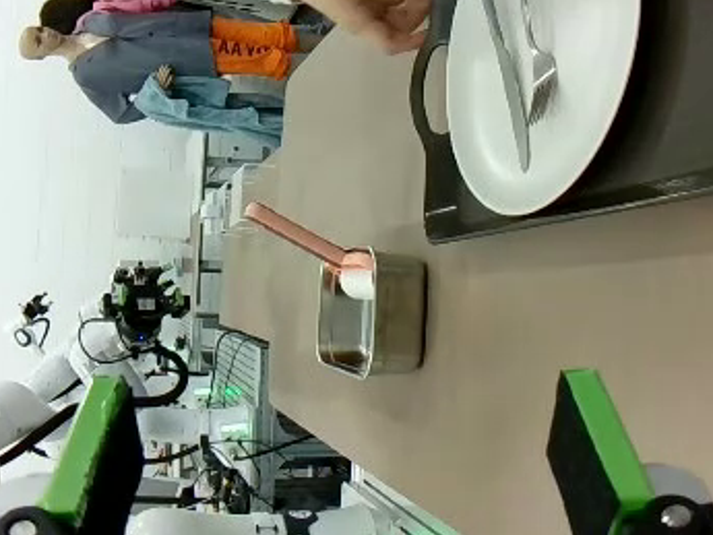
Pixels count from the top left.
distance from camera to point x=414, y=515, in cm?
about 104.1 centimetres
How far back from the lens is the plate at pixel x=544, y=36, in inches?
about 19.8 inches
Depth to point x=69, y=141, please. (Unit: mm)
about 4499 millimetres
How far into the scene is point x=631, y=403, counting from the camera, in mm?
about 419 millimetres
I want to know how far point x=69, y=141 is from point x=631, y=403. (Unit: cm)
about 462.4 centimetres
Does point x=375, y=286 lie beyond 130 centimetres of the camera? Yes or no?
no
